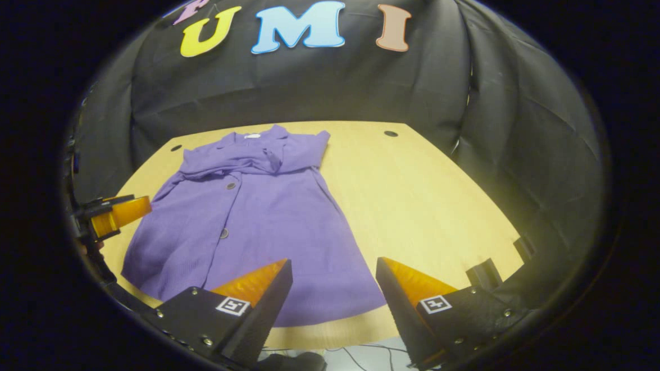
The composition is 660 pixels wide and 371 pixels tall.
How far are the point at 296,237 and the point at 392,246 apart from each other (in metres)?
0.140

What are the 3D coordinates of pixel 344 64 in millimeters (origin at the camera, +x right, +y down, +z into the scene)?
(48, -502, 518)

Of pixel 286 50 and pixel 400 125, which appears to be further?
pixel 400 125

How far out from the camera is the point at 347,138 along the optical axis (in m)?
0.536

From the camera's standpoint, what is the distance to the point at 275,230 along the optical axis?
247mm

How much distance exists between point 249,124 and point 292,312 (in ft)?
2.350

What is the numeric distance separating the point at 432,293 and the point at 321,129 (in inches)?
23.74

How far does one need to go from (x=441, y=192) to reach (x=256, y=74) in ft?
2.371

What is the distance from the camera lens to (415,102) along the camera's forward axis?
63.6 cm

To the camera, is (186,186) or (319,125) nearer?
(186,186)

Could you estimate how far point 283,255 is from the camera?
0.712 feet

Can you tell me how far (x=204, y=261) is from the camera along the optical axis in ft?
0.608

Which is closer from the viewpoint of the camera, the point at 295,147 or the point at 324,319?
the point at 324,319

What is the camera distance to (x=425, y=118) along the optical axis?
657mm

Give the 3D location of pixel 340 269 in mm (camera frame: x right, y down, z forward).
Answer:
(13, 119, 205)

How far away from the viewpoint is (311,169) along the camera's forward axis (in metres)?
0.368

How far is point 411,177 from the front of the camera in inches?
15.06

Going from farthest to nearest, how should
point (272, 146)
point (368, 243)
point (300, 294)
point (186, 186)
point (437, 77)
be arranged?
point (437, 77)
point (272, 146)
point (186, 186)
point (368, 243)
point (300, 294)

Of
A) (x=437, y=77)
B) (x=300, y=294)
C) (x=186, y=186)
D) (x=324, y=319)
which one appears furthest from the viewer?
(x=437, y=77)

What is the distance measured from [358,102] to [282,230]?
61.8 cm

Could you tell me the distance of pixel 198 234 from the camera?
0.218 metres

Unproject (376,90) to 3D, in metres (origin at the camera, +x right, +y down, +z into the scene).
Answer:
(0.182, -0.428, 0.605)

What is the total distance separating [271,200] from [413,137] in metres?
0.538
